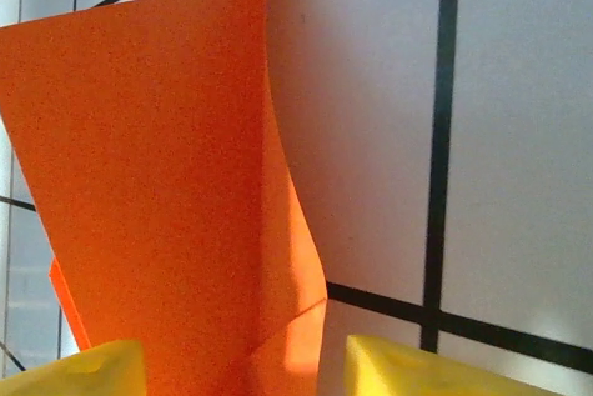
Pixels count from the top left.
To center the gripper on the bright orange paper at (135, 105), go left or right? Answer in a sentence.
Horizontally, the bright orange paper at (135, 105) is offset from the gripper to the left.
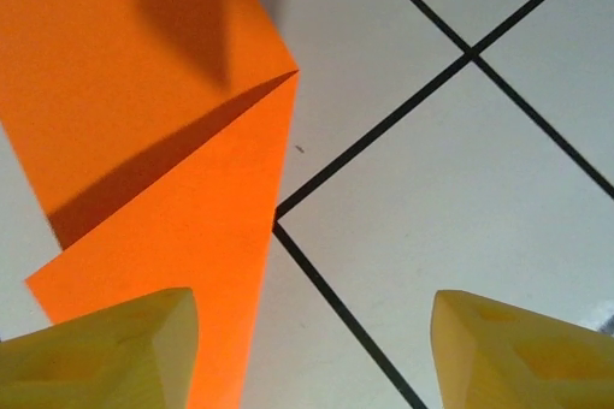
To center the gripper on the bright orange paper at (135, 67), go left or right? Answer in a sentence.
Horizontally, the bright orange paper at (135, 67) is offset from the gripper to the left.
